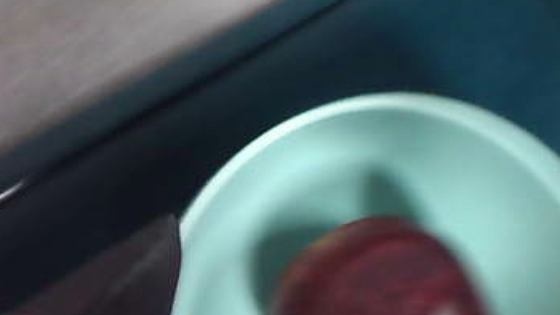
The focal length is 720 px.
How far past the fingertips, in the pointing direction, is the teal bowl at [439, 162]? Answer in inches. around 3.3 in
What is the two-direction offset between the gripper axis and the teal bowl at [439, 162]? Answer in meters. right by 0.015 m / down by 0.033 m
